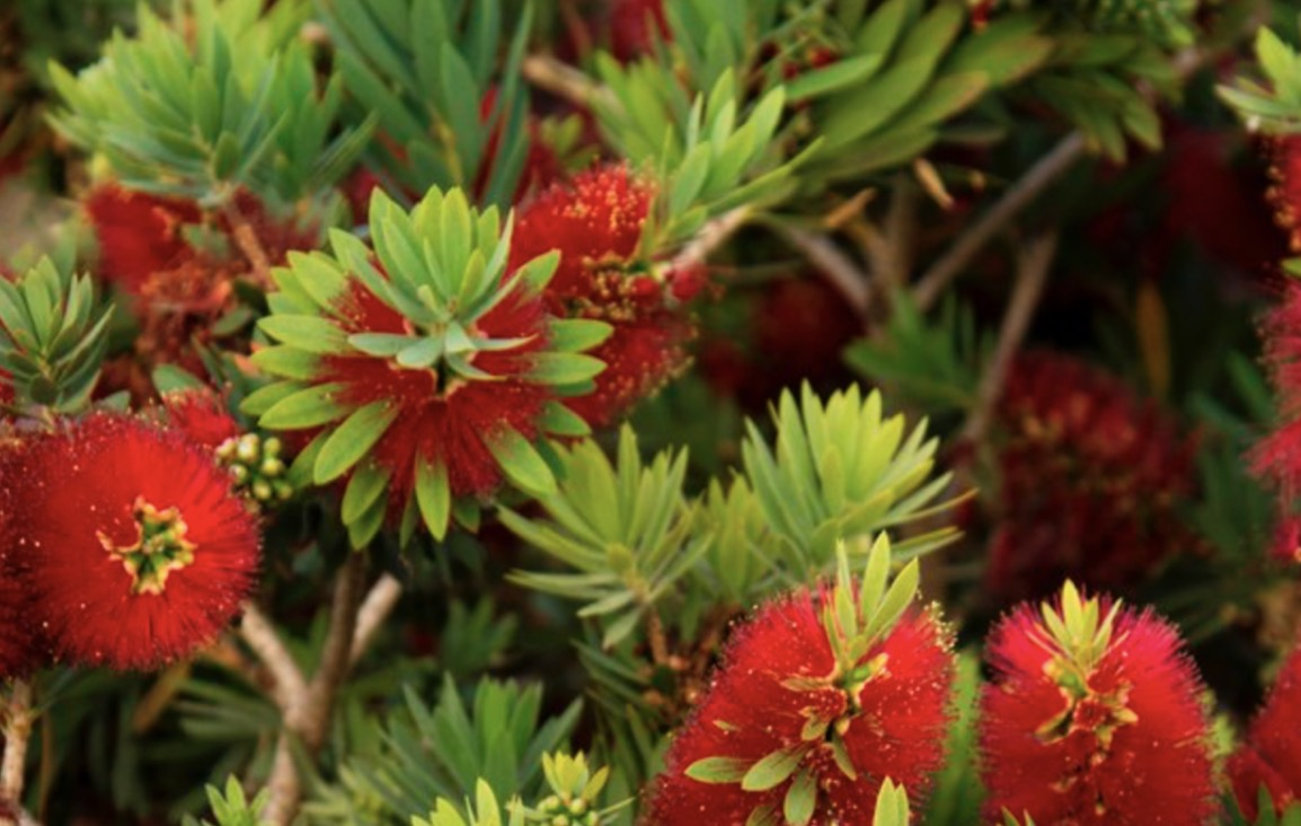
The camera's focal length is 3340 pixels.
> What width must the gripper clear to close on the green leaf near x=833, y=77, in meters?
0.007 meters
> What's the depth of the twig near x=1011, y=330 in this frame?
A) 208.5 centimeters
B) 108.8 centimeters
B
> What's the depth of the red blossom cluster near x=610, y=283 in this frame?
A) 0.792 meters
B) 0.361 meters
A
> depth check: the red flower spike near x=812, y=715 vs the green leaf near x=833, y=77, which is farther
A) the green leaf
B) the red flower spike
A
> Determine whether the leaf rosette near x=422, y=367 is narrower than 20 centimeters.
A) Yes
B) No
A
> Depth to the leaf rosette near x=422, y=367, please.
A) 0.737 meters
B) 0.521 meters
A
